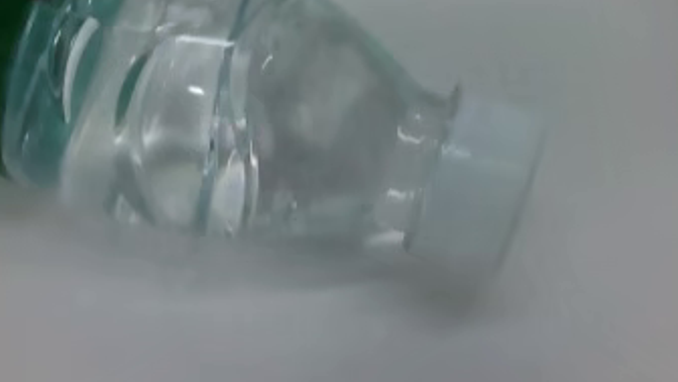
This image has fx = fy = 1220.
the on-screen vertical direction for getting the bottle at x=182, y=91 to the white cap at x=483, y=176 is down
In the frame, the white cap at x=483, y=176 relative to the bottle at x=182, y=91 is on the right.
